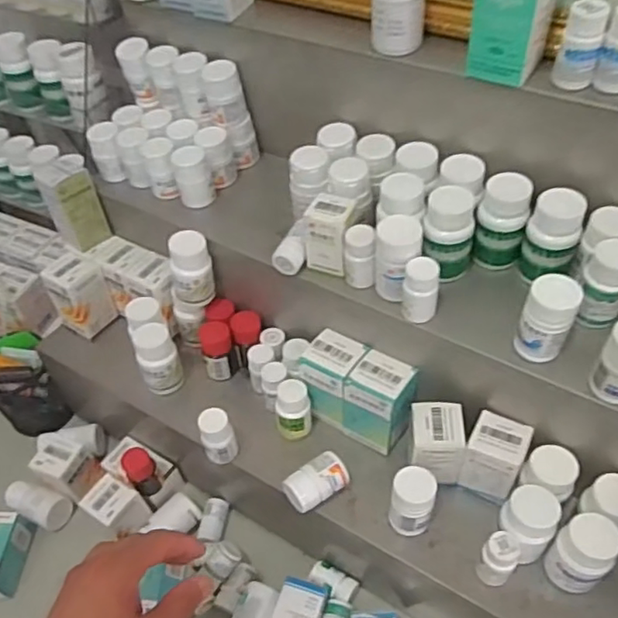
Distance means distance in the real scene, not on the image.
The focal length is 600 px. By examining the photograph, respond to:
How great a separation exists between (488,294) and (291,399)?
185 millimetres

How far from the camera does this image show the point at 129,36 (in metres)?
0.619

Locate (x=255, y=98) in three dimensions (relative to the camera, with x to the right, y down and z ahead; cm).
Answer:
(-5.0, -19.2, 59.2)

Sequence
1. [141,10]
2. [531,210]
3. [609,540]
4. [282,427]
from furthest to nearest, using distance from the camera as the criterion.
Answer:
1. [141,10]
2. [282,427]
3. [531,210]
4. [609,540]

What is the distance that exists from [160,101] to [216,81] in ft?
0.266

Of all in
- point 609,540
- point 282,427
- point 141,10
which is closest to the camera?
point 609,540

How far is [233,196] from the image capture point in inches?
23.71

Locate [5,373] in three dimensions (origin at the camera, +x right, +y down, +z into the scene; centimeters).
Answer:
(-32.8, 7.2, 64.8)

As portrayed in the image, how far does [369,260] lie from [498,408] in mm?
156

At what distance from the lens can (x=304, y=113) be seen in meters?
0.580

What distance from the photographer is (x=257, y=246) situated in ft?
1.859

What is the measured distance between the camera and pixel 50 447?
2.013ft

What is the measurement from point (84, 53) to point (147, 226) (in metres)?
0.168

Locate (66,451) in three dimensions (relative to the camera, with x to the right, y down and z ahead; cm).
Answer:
(-25.2, 15.0, 61.1)

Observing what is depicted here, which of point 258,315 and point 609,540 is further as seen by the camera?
point 258,315

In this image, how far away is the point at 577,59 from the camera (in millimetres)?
413

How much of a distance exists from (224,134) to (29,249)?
28.4 cm

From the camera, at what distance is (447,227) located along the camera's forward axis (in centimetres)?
46.0

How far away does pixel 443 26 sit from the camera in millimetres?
481

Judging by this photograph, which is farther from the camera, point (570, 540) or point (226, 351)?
point (226, 351)

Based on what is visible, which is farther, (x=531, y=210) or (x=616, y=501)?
(x=531, y=210)

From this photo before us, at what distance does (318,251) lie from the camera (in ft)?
1.615

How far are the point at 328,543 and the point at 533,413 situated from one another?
9.60 inches
